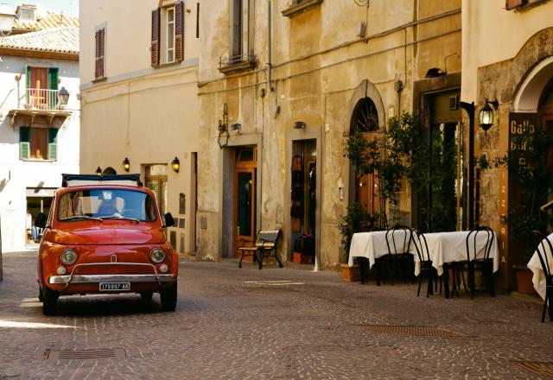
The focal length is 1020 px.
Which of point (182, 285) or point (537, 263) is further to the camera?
point (182, 285)

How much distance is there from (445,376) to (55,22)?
55.3m

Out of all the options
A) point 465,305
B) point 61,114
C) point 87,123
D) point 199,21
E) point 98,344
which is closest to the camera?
point 98,344

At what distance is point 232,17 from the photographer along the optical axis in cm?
2531

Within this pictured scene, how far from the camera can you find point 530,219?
13602 millimetres

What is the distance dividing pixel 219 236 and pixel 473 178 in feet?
38.3

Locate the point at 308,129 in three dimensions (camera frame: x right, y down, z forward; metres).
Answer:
(0.67, -1.29, 21.47)

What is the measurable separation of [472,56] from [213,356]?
25.7 feet

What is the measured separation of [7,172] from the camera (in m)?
50.8

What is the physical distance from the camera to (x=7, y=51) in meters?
50.8

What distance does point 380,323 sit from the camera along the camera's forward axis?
11188 mm

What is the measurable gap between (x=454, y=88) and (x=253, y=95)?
345 inches

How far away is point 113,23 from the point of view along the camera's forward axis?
110 feet

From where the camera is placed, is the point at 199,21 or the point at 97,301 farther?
the point at 199,21

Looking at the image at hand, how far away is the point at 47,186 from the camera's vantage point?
2056 inches

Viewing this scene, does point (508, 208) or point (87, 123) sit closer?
point (508, 208)

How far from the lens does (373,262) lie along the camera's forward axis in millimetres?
15500

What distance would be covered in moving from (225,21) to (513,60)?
12.7 meters

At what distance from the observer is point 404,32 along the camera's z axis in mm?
17703

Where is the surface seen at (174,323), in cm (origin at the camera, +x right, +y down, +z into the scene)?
(-113, 148, 1125)

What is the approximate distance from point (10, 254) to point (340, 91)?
19.3 m

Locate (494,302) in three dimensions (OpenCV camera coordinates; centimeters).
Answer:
(285, 147, 1328)

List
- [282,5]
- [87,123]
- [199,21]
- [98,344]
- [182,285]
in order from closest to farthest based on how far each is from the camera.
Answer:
[98,344], [182,285], [282,5], [199,21], [87,123]
